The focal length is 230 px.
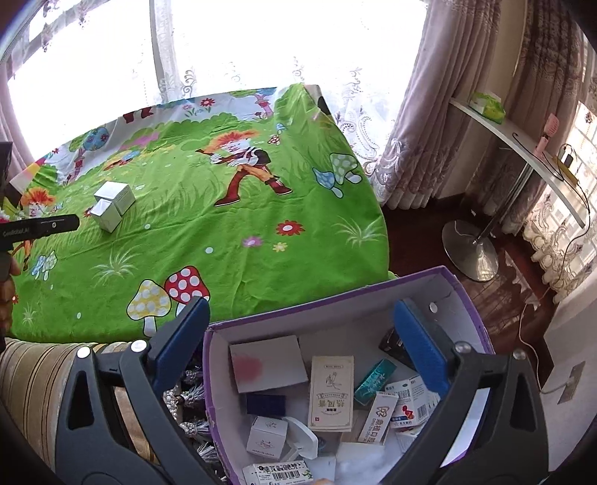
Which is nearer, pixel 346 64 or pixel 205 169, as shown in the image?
pixel 205 169

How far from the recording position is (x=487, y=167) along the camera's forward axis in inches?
41.51

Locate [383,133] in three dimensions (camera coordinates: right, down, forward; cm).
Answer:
(38.8, -46.9, 98.1)

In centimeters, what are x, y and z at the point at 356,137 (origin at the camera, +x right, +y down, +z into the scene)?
(24.4, -42.8, 95.9)

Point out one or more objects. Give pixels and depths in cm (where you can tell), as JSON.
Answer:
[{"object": "purple-rimmed white box", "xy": [373, 291], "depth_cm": 24.6}, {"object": "metal stand", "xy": [507, 203]}]

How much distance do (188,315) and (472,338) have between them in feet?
1.025

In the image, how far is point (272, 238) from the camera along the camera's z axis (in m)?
0.288

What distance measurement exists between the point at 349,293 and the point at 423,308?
170 mm

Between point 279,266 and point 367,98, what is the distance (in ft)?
2.658

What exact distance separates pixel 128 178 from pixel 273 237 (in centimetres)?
35.9

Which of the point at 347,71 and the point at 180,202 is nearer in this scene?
the point at 180,202

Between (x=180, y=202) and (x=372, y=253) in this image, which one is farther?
(x=180, y=202)

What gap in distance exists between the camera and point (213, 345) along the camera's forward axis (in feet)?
0.658

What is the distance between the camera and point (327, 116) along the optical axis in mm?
353

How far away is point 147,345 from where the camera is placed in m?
0.063

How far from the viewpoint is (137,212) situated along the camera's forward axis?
1.011 feet

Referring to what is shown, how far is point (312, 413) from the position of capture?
0.646 ft

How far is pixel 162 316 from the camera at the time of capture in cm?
20.9
